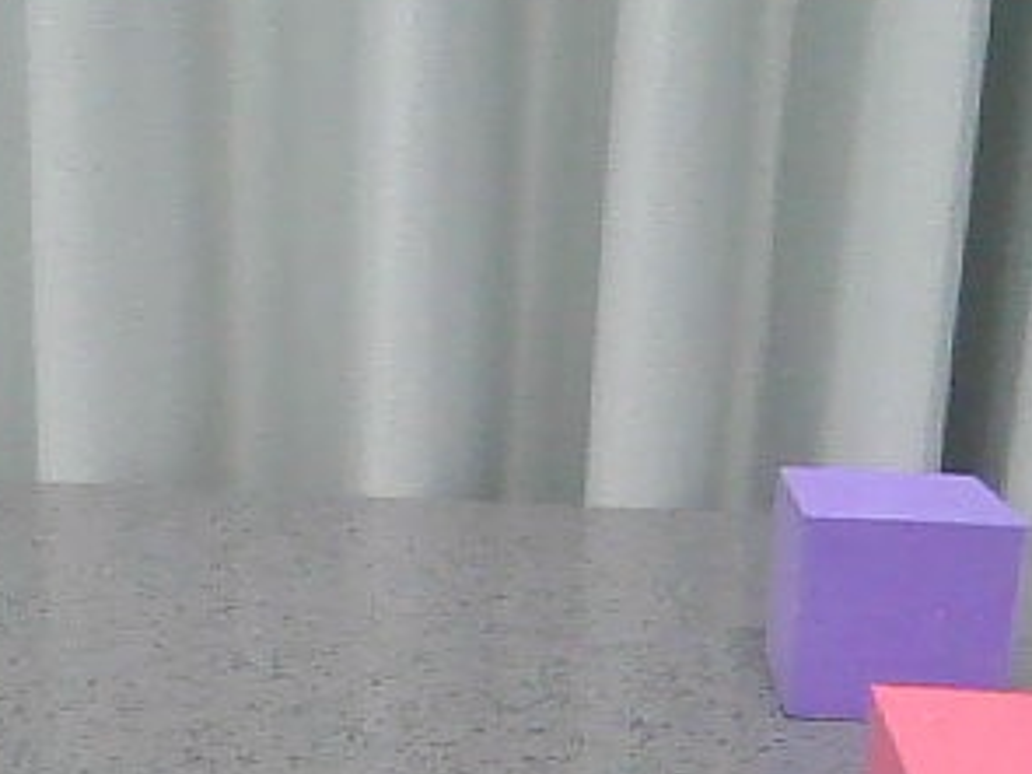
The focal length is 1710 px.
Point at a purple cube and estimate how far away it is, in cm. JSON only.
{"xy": [893, 565], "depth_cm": 47.6}
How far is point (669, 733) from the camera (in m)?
0.474
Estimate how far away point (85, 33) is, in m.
0.681
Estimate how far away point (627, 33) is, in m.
0.676
